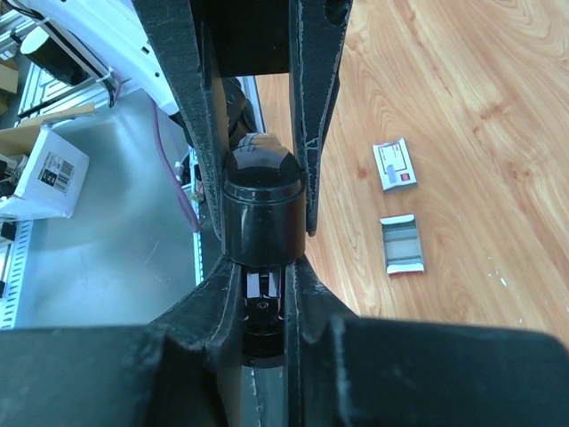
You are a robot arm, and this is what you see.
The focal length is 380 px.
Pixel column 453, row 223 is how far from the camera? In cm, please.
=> 43.0
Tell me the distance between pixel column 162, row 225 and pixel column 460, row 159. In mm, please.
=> 416
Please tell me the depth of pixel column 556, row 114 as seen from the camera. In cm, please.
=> 44.4
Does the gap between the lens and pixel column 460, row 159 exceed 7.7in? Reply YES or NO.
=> YES.
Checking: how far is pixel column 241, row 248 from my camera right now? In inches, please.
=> 4.6
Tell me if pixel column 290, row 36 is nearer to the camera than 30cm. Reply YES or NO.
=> YES.
